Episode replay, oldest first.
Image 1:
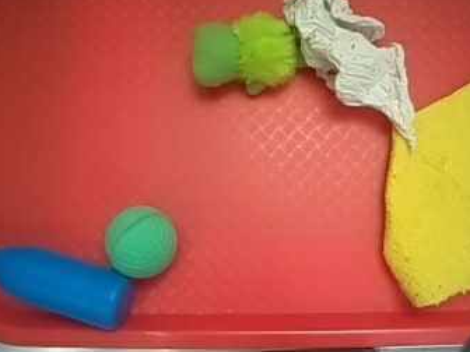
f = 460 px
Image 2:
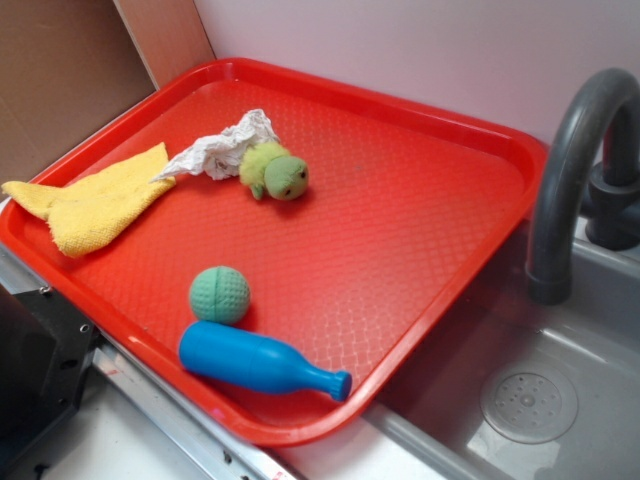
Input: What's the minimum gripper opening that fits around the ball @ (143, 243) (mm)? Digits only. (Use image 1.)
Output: 38
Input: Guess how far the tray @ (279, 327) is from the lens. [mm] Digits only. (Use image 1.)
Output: 273
